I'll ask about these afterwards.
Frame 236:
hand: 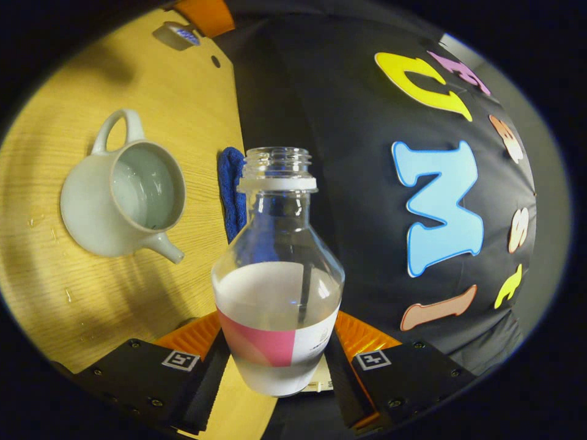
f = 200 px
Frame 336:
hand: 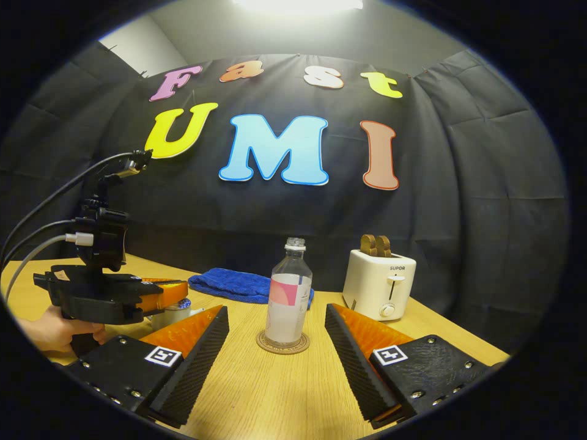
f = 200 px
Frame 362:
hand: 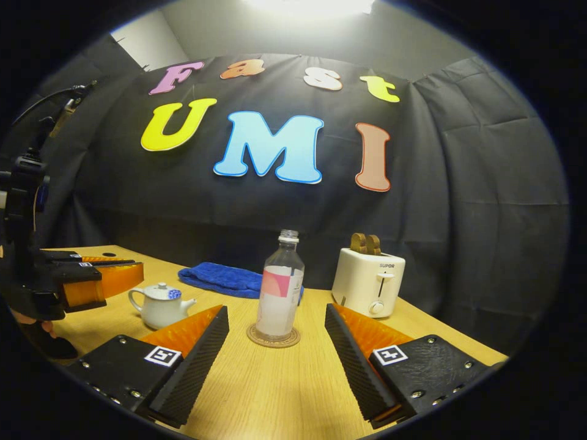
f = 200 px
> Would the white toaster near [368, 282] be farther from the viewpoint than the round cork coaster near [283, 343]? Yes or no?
yes
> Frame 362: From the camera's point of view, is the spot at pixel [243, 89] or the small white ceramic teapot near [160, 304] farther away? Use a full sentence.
Of the small white ceramic teapot near [160, 304] and the spot at pixel [243, 89], the one with the larger depth is the spot at pixel [243, 89].
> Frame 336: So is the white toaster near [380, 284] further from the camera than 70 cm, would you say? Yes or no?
no
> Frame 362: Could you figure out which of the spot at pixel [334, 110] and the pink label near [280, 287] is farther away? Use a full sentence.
Checking the spot at pixel [334, 110] against the pink label near [280, 287], the farther from the camera turns out to be the spot at pixel [334, 110].
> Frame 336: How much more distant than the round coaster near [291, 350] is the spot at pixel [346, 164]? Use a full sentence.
The camera's distance to the spot at pixel [346, 164] is greater than its distance to the round coaster near [291, 350] by 34.6 cm.
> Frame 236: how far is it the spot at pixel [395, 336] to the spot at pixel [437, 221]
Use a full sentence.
The distance of the spot at pixel [395, 336] from the spot at pixel [437, 221] is about 40.8 cm.
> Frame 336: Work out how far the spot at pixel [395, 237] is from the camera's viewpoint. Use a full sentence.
From the lens, the spot at pixel [395, 237] is about 55.8 cm away.
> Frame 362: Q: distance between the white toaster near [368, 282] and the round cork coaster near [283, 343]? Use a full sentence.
A string stretched from the white toaster near [368, 282] to the round cork coaster near [283, 343] would measure 20.9 cm.
